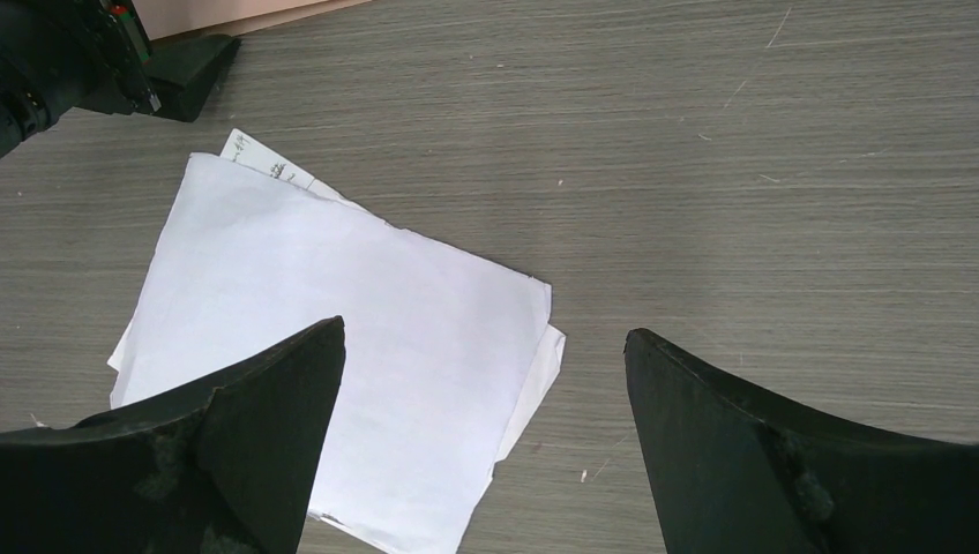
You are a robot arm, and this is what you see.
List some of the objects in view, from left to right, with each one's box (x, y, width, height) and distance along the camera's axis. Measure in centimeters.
1. white paper sheet: [109, 128, 457, 334], 37.1 cm
2. white paper sheet: [112, 155, 451, 398], 34.4 cm

